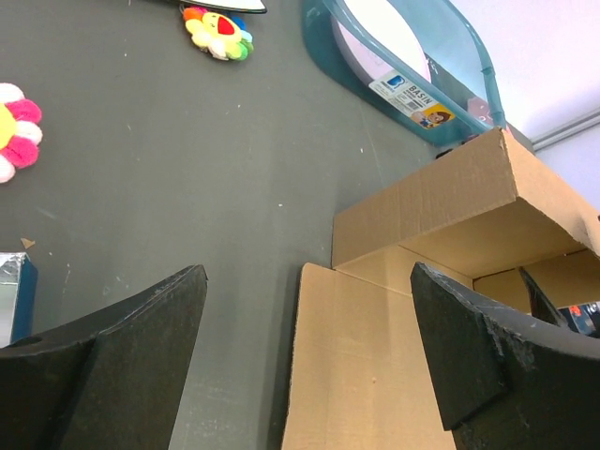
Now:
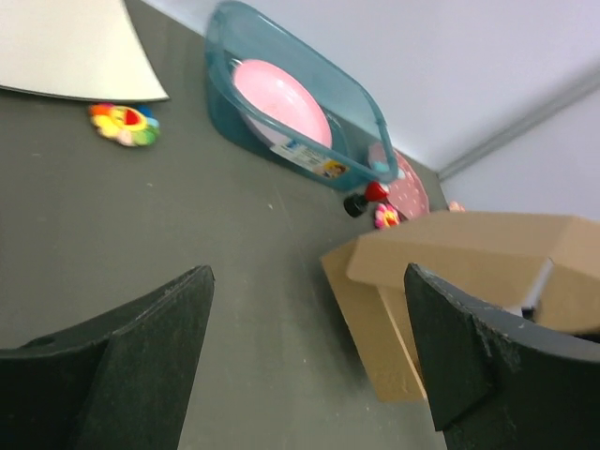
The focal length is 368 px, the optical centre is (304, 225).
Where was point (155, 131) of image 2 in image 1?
[248, 46]
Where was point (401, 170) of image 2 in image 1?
hidden
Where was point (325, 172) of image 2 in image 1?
[424, 120]
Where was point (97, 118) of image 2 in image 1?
[189, 23]
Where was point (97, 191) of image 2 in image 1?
[185, 105]
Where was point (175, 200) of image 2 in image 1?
[265, 127]
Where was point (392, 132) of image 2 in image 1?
hidden
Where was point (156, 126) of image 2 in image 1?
[249, 40]
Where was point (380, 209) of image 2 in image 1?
hidden
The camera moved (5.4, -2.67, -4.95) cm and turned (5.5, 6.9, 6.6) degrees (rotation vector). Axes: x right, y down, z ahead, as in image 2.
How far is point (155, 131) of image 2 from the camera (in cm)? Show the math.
Match in image 1: (248, 46)
Lens distortion: small
Without the rotation = (248, 46) rotated by (-5.5, -6.9, -6.6) degrees = (187, 93)
Parallax in y = 93 - 131 = -38 px
Pixels from centre = 93 - 225 = -132 px
Depth = (focal length * move down - pixels from centre * move ahead) / parallax = (368 * (-2.67) - (-132) * (-4.95)) / (-38) = (-982.56 - 653.4) / (-38) = -1635.96 / (-38) = 43.1 cm
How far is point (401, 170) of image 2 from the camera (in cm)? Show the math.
Match in image 1: hidden, so can't triangulate
Depth ≈ 83.0 cm
